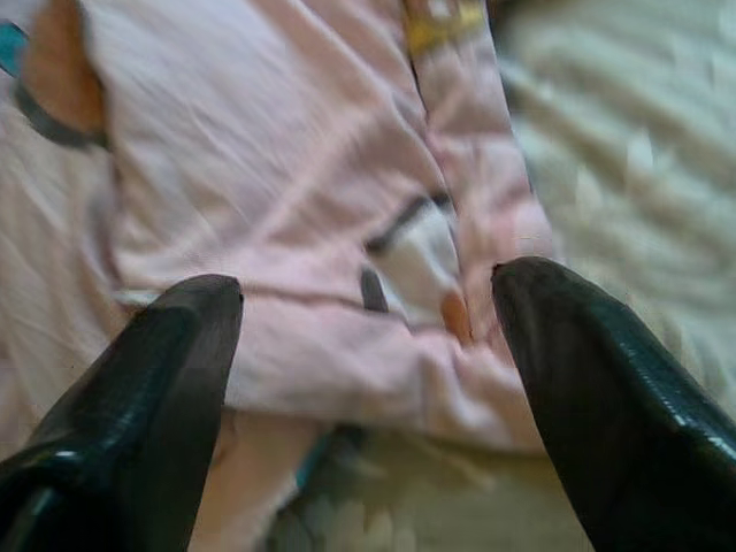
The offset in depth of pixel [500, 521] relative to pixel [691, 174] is -1 inch.
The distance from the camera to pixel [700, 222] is 7 inches.
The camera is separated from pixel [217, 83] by 8 inches.
